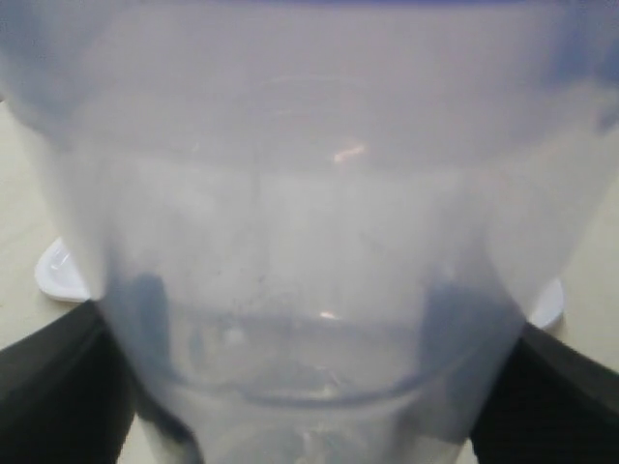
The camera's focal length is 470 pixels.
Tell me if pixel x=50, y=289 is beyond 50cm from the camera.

No

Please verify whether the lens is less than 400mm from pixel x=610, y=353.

Yes

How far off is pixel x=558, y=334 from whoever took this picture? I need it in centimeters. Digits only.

20.3

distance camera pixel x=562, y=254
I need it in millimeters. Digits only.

244

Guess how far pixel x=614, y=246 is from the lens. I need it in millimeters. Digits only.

246

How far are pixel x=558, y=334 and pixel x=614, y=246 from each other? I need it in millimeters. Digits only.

74

